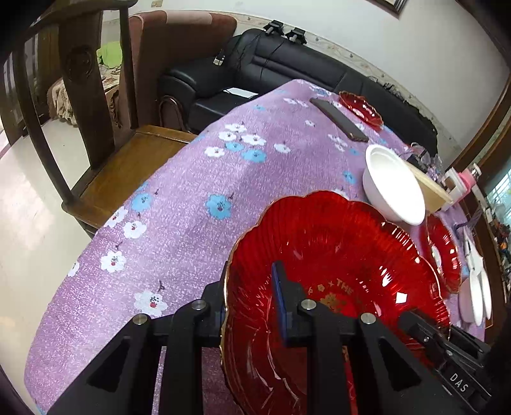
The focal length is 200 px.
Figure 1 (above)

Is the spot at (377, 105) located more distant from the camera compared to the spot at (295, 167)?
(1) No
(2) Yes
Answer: 2
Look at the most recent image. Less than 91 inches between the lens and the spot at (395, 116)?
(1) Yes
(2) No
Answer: 1
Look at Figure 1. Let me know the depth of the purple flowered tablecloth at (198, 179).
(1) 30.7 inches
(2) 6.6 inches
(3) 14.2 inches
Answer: 2
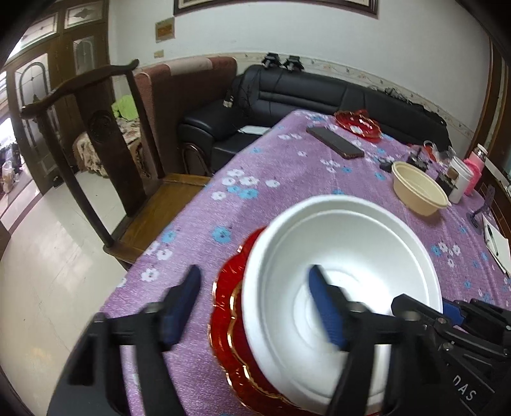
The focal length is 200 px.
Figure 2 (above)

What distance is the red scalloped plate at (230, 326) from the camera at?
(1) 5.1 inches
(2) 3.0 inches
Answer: 1
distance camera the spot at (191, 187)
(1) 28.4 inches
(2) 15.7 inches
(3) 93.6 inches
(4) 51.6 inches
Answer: 1
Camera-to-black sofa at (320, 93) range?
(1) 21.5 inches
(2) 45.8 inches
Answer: 2
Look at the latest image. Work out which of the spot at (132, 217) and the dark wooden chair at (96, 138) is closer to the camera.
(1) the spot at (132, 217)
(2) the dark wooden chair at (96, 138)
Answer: 2
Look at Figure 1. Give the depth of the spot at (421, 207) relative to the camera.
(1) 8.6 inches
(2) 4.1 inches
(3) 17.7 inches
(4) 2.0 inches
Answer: 1
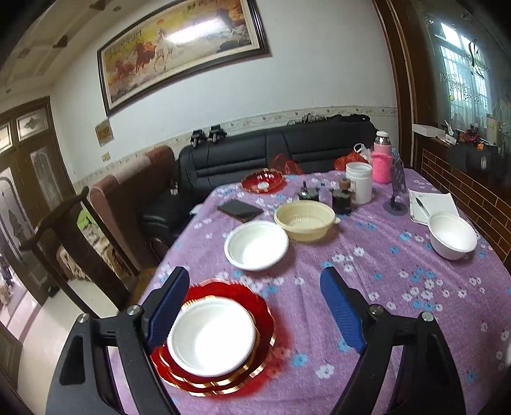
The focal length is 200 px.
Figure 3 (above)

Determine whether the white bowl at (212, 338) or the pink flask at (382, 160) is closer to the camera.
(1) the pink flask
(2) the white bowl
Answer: 2
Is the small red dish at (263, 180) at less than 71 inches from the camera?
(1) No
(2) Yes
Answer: 2
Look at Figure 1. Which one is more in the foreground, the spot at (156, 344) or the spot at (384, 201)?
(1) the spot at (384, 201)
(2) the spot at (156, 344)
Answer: 2
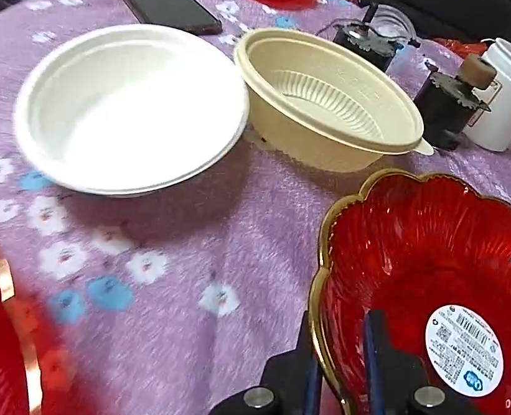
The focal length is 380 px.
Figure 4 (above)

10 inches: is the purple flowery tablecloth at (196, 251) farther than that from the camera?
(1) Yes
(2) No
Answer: 2
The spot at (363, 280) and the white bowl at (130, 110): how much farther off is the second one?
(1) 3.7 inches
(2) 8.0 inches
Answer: 1
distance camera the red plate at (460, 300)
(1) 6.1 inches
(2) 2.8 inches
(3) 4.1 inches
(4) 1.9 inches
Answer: 1
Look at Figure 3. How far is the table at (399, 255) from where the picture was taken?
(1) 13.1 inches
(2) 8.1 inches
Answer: 1
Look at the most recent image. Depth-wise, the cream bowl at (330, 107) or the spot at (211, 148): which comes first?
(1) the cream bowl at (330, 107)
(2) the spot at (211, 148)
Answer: 2
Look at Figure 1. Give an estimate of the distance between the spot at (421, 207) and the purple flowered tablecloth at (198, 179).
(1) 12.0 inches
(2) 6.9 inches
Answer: 1
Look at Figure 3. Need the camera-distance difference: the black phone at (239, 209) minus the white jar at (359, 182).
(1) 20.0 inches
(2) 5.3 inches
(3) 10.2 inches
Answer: 2
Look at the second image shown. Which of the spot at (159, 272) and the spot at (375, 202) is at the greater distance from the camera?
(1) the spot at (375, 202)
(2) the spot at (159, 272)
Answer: 1
